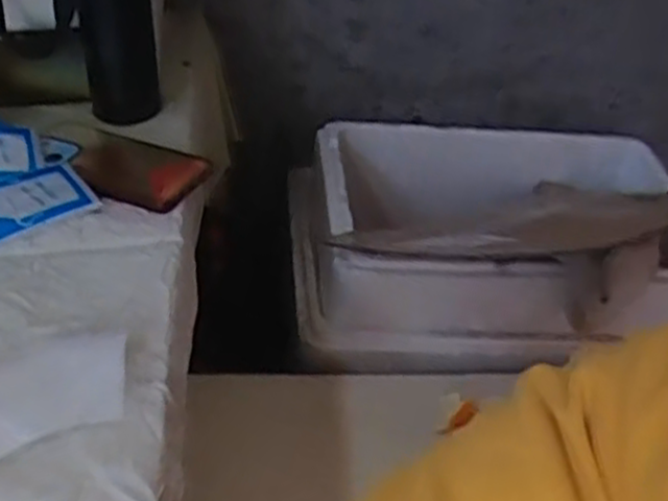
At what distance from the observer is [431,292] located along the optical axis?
829mm

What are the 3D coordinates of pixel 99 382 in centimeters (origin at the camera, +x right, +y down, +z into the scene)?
(-13.7, 7.7, 47.8)

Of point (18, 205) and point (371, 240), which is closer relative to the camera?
point (18, 205)

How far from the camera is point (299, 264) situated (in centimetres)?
89.1

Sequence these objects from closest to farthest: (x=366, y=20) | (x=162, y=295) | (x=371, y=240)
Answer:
(x=162, y=295), (x=371, y=240), (x=366, y=20)

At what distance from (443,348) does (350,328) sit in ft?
0.32

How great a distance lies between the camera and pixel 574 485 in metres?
0.30

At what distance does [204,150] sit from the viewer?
951mm

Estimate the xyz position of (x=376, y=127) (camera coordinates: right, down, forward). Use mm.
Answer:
(51, -148, 995)

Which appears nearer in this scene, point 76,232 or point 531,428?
point 531,428

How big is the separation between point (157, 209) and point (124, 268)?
72 millimetres

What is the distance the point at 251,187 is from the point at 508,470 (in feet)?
2.74

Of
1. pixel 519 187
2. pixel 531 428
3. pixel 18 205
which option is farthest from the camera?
pixel 519 187

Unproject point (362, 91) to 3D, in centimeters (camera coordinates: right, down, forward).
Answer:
(3.5, -19.7, 101.8)

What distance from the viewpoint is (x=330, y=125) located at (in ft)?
3.19

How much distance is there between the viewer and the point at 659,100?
1049 millimetres

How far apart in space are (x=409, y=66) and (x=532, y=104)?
16.8cm

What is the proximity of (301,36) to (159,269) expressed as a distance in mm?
487

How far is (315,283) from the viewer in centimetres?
88.0

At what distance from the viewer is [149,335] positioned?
0.52 m

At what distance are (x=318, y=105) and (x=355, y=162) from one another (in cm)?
8.7

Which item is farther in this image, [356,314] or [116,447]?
[356,314]

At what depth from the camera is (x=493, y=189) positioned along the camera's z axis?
1.06 m
